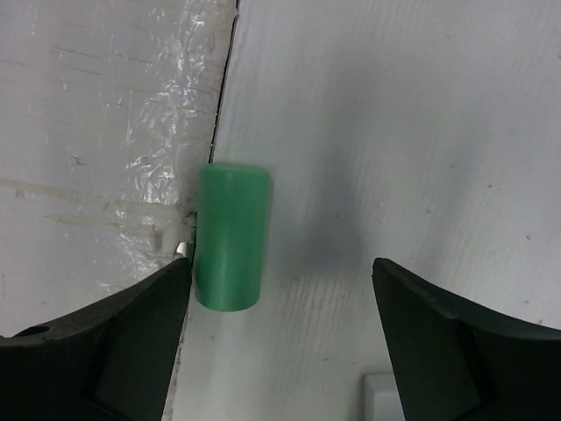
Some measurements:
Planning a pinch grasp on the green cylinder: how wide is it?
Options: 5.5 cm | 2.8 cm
2.8 cm
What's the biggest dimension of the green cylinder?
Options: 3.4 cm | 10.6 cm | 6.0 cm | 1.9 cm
6.0 cm
